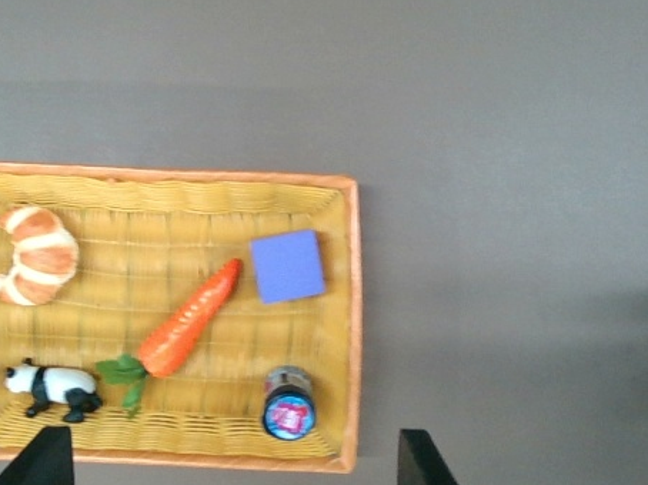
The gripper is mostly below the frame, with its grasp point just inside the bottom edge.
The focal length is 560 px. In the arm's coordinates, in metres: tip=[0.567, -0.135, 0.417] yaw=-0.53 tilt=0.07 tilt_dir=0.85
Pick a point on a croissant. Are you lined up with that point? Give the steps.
Croissant: pixel (44, 260)
Going straight down, the gripper lands at: (255, 307)
Error right in the picture ≈ -0.198 m
Error up in the picture ≈ 0.053 m
Picture right, in the arm's axes = (cos(yaw), sin(yaw)) = (cos(-0.53), sin(-0.53)) = (0.863, -0.506)
Picture up, in the arm's axes = (-sin(yaw), cos(yaw)) = (0.506, 0.863)
Move = error right * picture right + error up * picture up = -0.198 * (0.863, -0.506) + 0.053 * (0.506, 0.863) = (-0.144, 0.146) m
Target = tip + move = (0.567, -0.135) + (-0.144, 0.146) = (0.423, 0.011) m
Length of the move = sqrt((-0.144)^2 + 0.146^2) = 0.205 m
Lined up (within 0.02 m)? 0.205 >= 0.02, so no
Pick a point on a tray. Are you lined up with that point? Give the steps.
Tray: pixel (153, 231)
Going straight down, the gripper lands at: (255, 307)
Error right in the picture ≈ -0.103 m
Error up in the picture ≈ 0.080 m
Picture right, in the arm's axes = (cos(yaw), sin(yaw)) = (cos(-0.53), sin(-0.53)) = (0.863, -0.506)
Picture up, in the arm's axes = (-sin(yaw), cos(yaw)) = (0.506, 0.863)
Move = error right * picture right + error up * picture up = -0.103 * (0.863, -0.506) + 0.080 * (0.506, 0.863) = (-0.048, 0.121) m
Target = tip + move = (0.567, -0.135) + (-0.048, 0.121) = (0.519, -0.014) m
Length of the move = sqrt((-0.048)^2 + 0.121^2) = 0.130 m
Lined up (within 0.02 m)? 0.130 >= 0.02, so no
